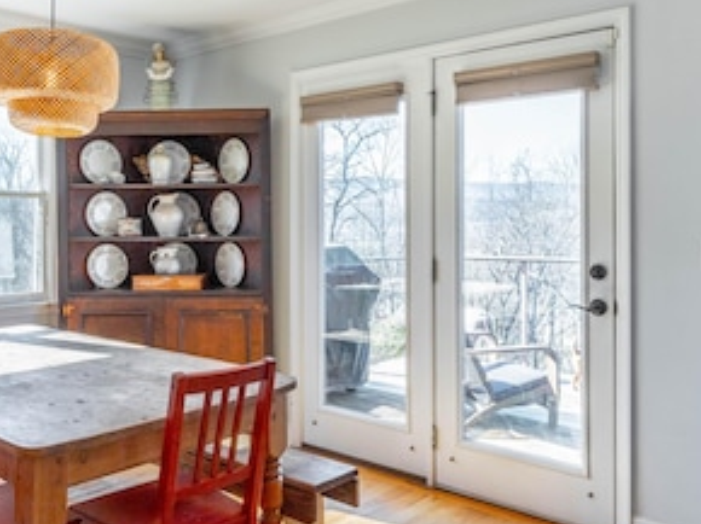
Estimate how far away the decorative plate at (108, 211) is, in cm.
427.0
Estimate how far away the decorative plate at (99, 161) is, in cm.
424.2
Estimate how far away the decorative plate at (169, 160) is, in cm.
423.0
